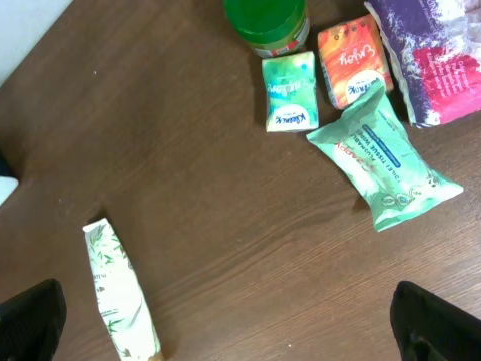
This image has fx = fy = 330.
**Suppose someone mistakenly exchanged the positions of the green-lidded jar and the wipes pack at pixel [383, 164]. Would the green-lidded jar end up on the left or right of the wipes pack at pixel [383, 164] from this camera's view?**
Right.

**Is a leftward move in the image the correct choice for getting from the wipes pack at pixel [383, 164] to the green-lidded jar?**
Yes.

